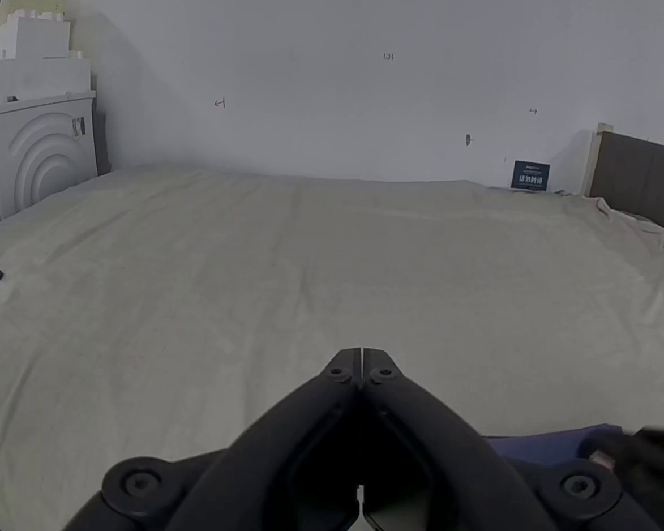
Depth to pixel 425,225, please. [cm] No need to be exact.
The depth is 74 cm.
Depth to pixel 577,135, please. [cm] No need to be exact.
The depth is 101 cm.
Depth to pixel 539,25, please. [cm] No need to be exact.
The depth is 82 cm.
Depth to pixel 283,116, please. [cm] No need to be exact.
The depth is 111 cm.
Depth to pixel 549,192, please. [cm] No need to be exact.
The depth is 115 cm.
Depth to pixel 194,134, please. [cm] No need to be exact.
The depth is 117 cm.
